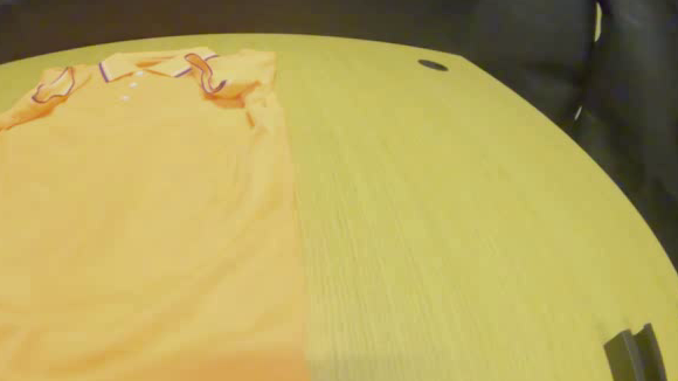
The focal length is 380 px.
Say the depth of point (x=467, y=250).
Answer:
259 mm.
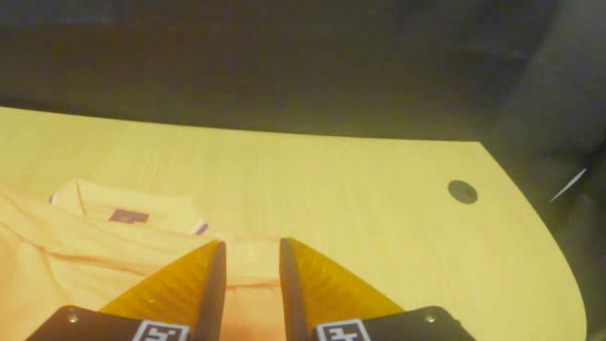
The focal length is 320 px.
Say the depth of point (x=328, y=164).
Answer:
441 mm.
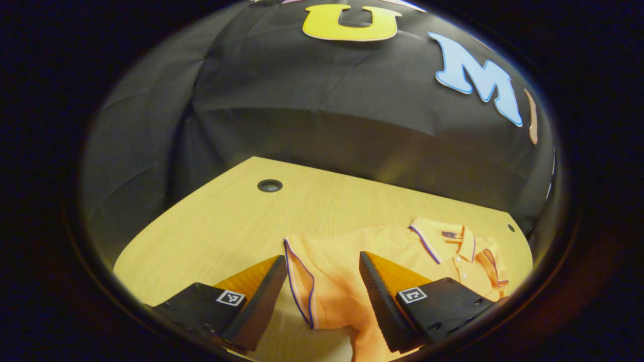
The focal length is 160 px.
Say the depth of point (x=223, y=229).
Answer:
220 mm.
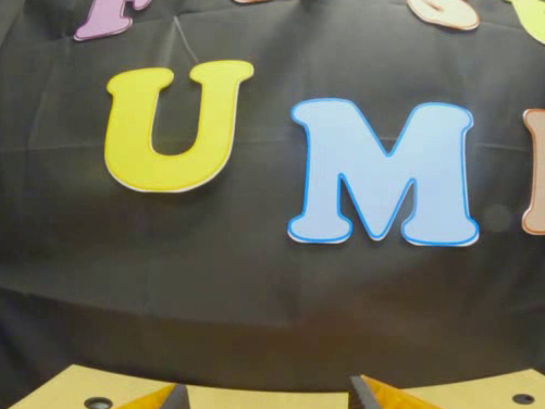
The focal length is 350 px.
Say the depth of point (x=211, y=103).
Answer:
749 mm.
